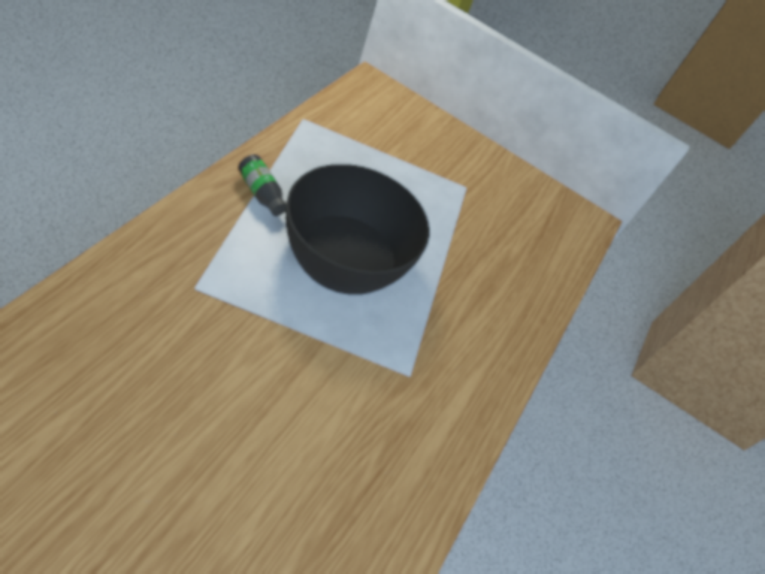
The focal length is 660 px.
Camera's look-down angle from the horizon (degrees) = 49
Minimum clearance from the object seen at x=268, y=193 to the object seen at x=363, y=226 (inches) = 0.7
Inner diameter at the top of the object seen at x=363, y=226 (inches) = 8.8
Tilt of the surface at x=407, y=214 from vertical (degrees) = 13
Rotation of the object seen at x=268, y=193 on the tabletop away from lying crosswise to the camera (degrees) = 57
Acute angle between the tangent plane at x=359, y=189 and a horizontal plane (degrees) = 74
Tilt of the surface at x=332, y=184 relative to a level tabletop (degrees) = 76
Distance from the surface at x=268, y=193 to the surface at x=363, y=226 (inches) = 6.9
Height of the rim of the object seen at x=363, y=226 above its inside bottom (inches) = 3.6
